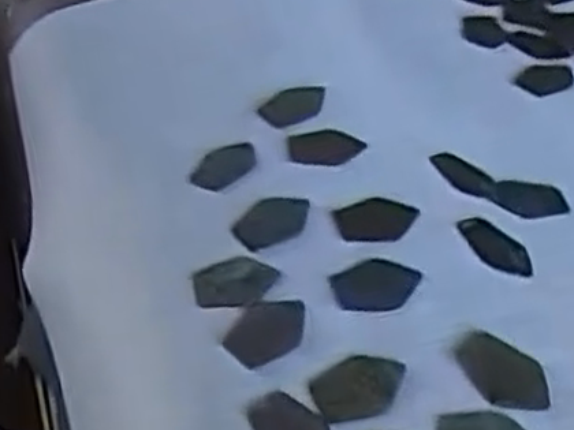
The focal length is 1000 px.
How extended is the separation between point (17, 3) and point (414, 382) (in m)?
0.650

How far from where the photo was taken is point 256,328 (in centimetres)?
61.7

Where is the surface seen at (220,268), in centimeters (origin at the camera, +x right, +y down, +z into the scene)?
(-4.4, 3.4, 64.8)

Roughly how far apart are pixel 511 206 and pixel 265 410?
0.250m

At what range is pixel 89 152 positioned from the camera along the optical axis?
782 mm

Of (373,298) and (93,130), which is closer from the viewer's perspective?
(373,298)

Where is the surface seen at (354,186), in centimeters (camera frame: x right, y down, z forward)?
(4.6, -2.0, 69.4)

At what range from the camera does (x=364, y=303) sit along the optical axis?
2.050ft

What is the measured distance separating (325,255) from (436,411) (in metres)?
0.128

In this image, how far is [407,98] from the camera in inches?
31.43

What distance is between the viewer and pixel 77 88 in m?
0.848

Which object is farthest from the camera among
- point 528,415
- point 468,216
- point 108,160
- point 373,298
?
point 108,160

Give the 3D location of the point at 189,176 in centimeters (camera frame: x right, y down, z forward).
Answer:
(-7.1, -2.8, 71.6)

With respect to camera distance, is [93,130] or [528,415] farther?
[93,130]

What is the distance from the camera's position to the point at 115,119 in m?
0.799

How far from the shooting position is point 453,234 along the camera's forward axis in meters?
0.671

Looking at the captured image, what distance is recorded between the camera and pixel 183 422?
590 mm

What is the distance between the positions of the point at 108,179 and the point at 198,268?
0.141 metres

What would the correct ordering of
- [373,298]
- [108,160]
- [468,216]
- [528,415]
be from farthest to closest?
[108,160] > [468,216] > [373,298] > [528,415]

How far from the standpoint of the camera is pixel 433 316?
2.020ft

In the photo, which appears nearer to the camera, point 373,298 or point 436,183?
point 373,298

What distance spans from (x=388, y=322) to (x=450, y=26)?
40.8 centimetres

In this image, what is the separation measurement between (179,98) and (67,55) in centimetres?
15.5
